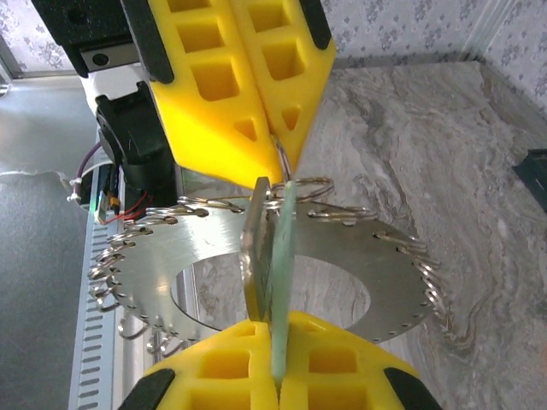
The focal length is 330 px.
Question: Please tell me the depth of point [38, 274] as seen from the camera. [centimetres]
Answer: Approximately 40 cm.

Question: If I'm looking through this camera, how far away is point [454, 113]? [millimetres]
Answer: 653 mm or so.

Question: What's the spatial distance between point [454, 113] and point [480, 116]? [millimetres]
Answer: It's about 54 mm.

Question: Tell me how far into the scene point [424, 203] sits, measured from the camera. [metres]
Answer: Close to 0.51 m.

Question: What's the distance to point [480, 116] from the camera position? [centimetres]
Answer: Somewhere near 65 cm.

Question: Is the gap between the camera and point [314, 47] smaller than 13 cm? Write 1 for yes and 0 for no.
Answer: 1

